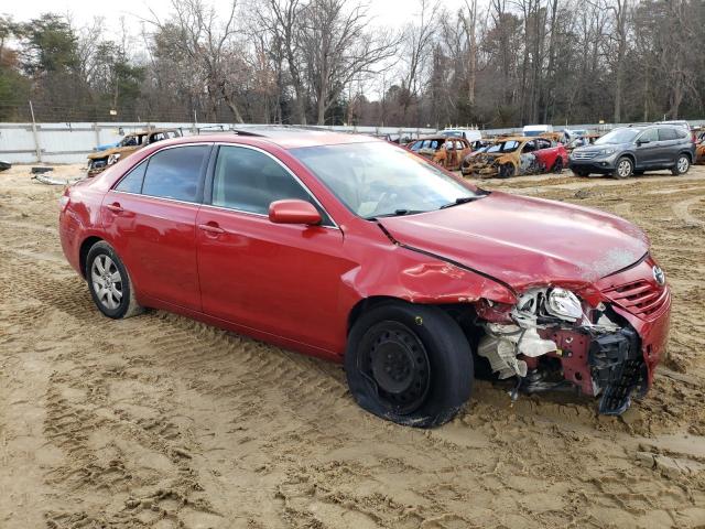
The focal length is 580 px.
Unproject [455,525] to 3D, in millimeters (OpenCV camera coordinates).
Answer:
(432, 1093, 2453)

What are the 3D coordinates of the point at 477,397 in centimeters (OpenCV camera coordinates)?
(76, 81, 357)

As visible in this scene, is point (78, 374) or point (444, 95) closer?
point (78, 374)

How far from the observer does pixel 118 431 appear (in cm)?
326

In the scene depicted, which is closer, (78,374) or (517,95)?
(78,374)

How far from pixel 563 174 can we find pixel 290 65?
28.4 m

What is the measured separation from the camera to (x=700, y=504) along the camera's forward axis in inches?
101

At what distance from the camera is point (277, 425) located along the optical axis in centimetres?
330

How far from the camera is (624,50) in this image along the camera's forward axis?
169 feet

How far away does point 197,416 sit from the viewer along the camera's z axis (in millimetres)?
3434

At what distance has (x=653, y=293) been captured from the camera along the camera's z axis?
3168mm

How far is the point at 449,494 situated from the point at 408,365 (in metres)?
0.71

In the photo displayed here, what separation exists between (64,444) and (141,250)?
5.86ft

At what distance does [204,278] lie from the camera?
406 centimetres

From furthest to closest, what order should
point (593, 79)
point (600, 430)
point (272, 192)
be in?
point (593, 79) > point (272, 192) > point (600, 430)

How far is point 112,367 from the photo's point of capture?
413 cm

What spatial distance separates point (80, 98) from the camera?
1455 inches

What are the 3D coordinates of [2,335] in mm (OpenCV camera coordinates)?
(-2861, 581, 4785)

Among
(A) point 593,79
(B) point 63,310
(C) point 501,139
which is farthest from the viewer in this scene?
(A) point 593,79

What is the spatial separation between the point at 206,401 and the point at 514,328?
191 cm

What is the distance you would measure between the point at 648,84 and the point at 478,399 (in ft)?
185

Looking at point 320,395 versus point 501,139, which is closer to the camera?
point 320,395

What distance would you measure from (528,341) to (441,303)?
467mm
